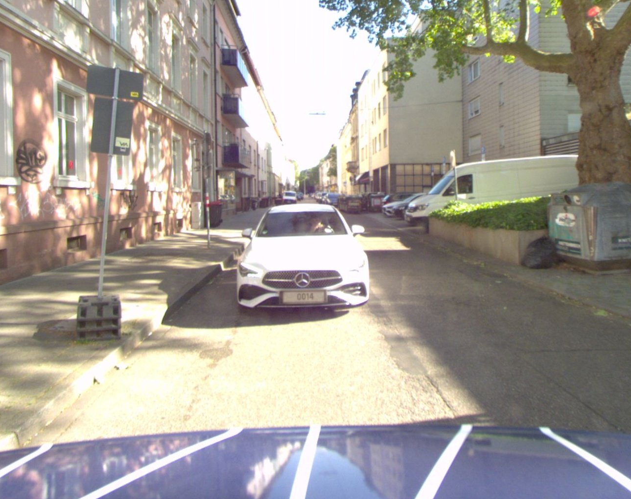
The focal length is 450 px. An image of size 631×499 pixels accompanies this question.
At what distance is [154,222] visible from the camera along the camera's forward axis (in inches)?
538

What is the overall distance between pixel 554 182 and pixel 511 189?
1631 millimetres

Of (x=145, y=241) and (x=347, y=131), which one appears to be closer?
(x=145, y=241)

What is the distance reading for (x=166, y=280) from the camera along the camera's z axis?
8.46 meters

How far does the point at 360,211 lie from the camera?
33175 millimetres

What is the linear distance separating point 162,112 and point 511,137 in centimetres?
2162

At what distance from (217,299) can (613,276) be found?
6951 mm

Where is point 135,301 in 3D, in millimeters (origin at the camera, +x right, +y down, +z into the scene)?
(-2736, 756, 6921)

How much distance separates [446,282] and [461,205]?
7.24 metres

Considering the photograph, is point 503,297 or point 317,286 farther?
point 503,297

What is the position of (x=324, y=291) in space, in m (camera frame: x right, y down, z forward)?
(0.11, 0.52, 5.81)

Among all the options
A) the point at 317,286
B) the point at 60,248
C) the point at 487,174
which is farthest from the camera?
the point at 487,174

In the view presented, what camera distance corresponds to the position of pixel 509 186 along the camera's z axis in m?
16.5

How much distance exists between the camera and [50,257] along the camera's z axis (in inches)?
323

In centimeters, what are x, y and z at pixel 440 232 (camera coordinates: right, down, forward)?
(416, -60, 1496)

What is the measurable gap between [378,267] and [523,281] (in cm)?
314

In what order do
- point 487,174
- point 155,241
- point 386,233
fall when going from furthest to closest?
point 386,233
point 487,174
point 155,241

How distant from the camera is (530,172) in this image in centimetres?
1649

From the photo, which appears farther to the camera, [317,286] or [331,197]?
[331,197]

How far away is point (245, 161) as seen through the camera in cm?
2717

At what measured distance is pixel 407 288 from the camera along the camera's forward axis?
810 centimetres

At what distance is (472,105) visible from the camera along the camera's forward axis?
33.6 metres

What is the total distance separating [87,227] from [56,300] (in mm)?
3214
